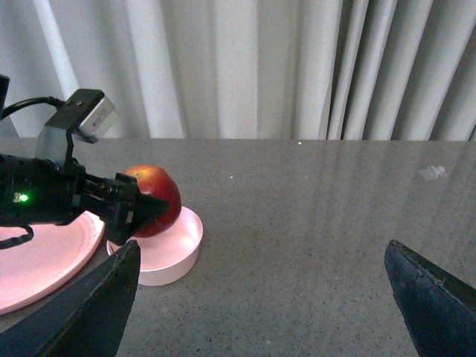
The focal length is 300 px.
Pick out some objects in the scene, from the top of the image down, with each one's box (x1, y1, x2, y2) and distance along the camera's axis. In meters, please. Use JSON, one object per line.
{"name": "white curtain", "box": [0, 0, 476, 141], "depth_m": 0.630}
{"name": "pink plate", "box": [106, 207, 203, 286], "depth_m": 0.400}
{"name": "pink plate", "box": [0, 212, 103, 315], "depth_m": 0.379}

